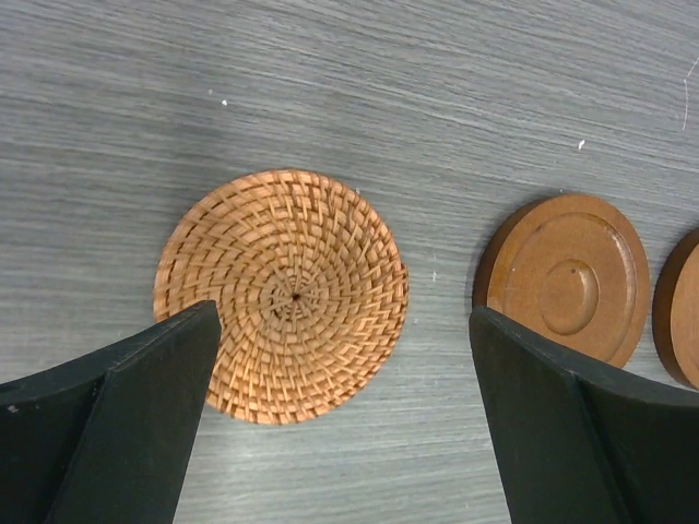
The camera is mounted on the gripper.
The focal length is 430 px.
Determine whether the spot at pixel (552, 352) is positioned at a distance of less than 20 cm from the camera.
yes
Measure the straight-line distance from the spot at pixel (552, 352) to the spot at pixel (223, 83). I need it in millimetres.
151
